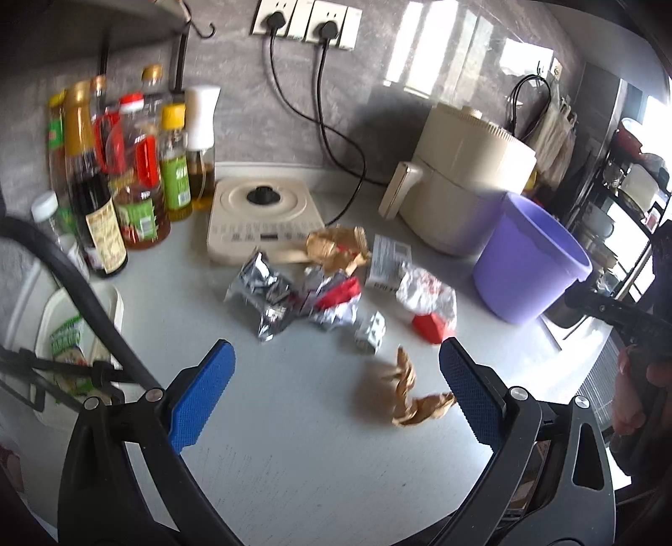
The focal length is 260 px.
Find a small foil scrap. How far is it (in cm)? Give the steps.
Pixel: (271, 292)
Edge pixels: (239, 272), (288, 324)
Size in pixels = sqrt((288 - 239)^2 + (324 - 272)^2) = 71 px
Real size ≈ 7.5 cm
Distance = focal length * real size / size in pixels = 260 * 7.5 / 71 = 27.5 cm
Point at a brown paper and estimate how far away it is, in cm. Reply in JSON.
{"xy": [323, 245], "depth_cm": 32.3}
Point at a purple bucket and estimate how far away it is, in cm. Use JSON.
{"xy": [530, 260], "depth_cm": 27.7}
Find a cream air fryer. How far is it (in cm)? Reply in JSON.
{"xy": [467, 161], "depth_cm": 34.1}
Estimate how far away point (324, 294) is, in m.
0.247
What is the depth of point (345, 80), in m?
0.376
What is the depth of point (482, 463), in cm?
19.0
